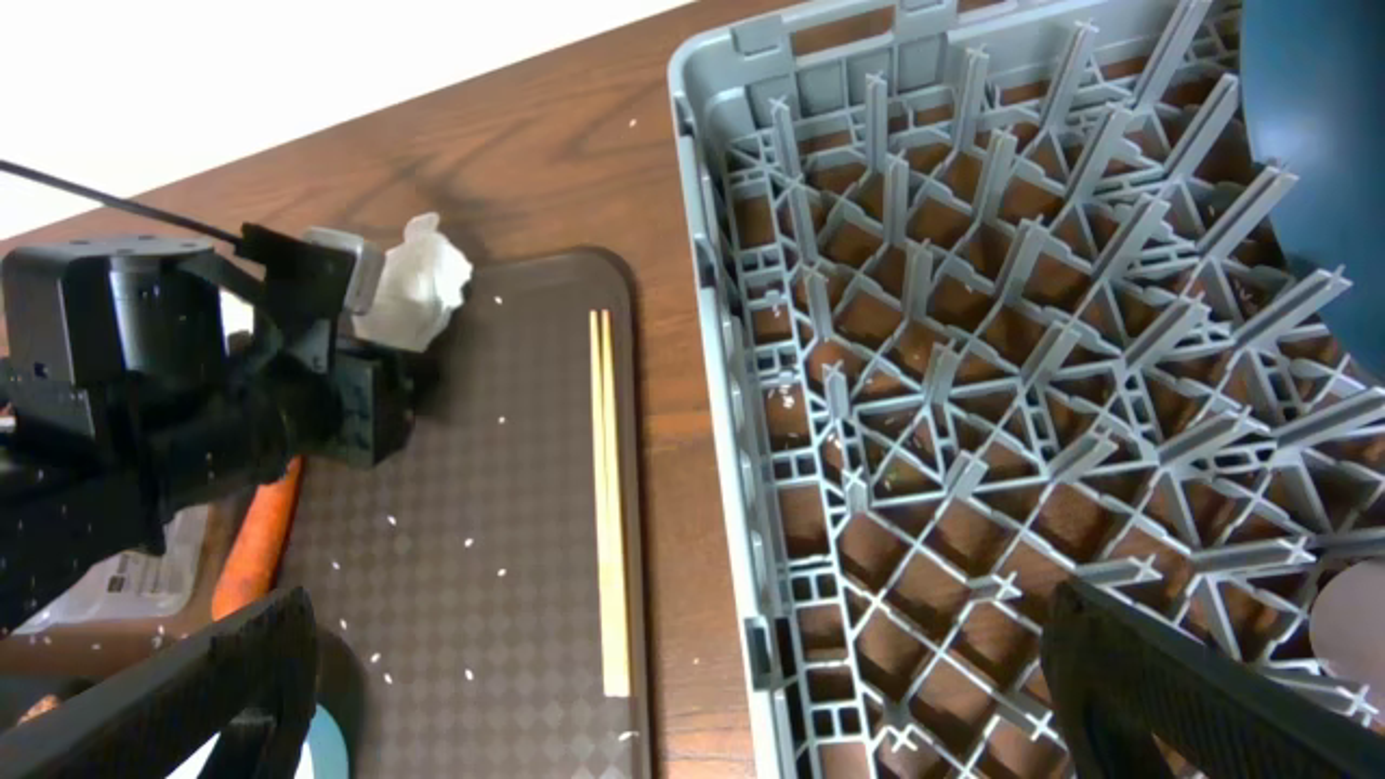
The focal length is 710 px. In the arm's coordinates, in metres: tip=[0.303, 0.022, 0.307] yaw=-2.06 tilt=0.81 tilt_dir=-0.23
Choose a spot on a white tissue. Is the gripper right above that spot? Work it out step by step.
White tissue: at (425, 273)
Spot straight below the gripper: (834, 641)
Gap right in the picture ≈ -0.263 m
Gap up in the picture ≈ 0.239 m
Picture right, in the arm's axes = (cos(yaw), sin(yaw)) = (cos(-2.06), sin(-2.06)) = (-0.470, -0.883)
Picture up, in the arm's axes = (-sin(yaw), cos(yaw)) = (0.883, -0.470)
Move = gap right × picture right + gap up × picture up = -0.263 × (-0.470, -0.883) + 0.239 × (0.883, -0.470) = (0.335, 0.120) m
New position = tip + move = (0.303, 0.022) + (0.335, 0.120) = (0.638, 0.142) m
Length of the move = √(0.335² + 0.120²) = 0.356 m
Lined up (within 0.02 m)? 0.356 ≥ 0.02, so no
